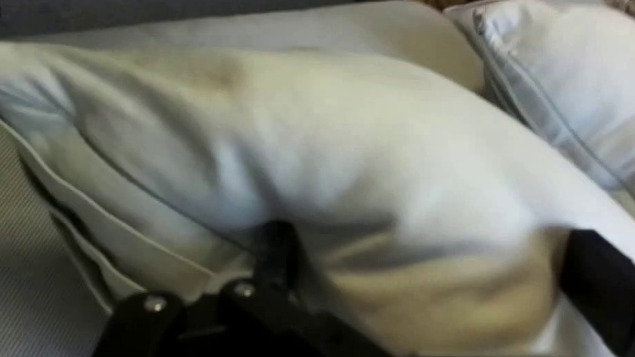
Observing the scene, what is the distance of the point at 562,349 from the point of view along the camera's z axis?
138 millimetres

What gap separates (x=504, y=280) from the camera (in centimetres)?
14.2

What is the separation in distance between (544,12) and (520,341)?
330 mm

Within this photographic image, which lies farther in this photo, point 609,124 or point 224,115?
point 609,124

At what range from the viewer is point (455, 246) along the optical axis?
142 millimetres

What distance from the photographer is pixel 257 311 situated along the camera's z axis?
105 millimetres

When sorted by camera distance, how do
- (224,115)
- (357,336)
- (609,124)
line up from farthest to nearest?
1. (609,124)
2. (224,115)
3. (357,336)

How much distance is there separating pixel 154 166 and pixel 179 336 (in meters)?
0.05

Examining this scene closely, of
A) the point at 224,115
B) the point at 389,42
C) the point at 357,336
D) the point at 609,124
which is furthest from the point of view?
the point at 389,42

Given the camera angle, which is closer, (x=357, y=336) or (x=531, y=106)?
(x=357, y=336)

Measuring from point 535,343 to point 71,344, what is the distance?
17.5 cm

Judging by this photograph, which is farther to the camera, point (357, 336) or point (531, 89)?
point (531, 89)

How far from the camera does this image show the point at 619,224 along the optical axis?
0.16 metres

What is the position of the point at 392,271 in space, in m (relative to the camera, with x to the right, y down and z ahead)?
(0.021, 0.026, 0.142)

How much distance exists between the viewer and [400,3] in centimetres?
57.9

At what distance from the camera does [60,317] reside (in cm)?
20.9

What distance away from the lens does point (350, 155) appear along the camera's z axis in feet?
0.46

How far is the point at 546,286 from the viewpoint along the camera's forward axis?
145mm

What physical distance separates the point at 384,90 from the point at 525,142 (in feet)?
0.17

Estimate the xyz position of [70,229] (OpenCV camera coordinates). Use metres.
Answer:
(-0.072, 0.015, 0.149)

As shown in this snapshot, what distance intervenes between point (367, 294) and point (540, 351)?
0.05 m

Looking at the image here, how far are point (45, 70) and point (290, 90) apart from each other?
6.5 cm

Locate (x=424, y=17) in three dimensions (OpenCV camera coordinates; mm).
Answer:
(123, -183, 583)
